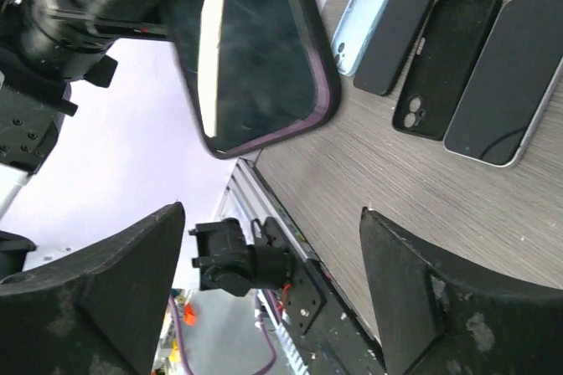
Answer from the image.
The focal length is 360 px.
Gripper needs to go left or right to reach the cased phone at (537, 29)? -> right
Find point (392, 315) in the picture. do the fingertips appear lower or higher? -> higher
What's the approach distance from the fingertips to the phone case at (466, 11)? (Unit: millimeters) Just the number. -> 280
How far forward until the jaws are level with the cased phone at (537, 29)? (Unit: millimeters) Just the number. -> 204
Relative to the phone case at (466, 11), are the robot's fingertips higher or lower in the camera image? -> lower
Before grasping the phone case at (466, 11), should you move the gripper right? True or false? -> true
